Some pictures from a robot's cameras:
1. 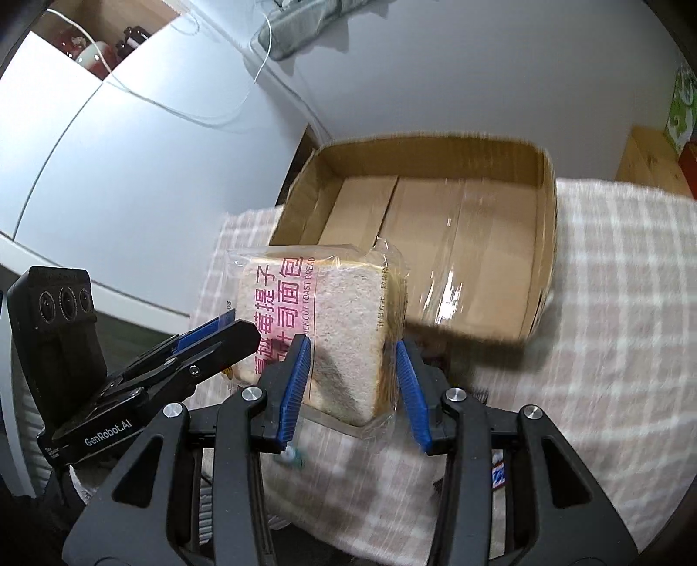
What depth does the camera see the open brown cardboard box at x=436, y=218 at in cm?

25.7 cm

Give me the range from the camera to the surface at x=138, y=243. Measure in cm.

35.0 cm

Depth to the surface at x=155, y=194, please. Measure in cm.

37.0 cm

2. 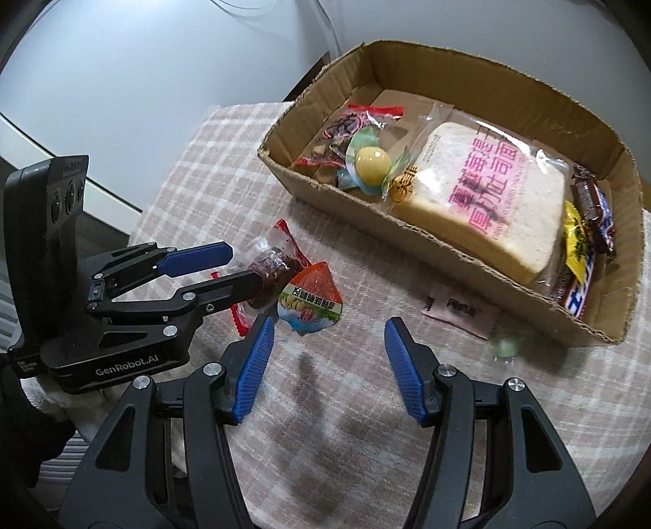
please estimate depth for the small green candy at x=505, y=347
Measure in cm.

11.6 cm

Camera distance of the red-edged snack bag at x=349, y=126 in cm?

16.9 cm

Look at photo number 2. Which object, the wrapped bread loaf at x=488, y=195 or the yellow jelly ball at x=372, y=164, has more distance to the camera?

the yellow jelly ball

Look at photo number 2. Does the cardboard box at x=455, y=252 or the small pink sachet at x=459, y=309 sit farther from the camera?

the small pink sachet

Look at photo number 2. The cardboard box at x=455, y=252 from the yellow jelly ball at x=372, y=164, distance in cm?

8.6 cm

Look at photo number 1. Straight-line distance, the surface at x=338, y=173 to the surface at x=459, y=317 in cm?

23.1 cm

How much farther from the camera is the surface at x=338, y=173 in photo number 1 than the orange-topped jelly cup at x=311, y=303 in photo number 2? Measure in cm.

17.5 cm

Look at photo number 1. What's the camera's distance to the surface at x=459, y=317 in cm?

21.3 cm

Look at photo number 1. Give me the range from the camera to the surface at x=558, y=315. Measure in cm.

17.4 cm

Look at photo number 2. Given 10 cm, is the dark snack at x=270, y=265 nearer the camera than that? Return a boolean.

false

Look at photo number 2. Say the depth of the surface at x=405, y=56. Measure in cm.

16.7 cm

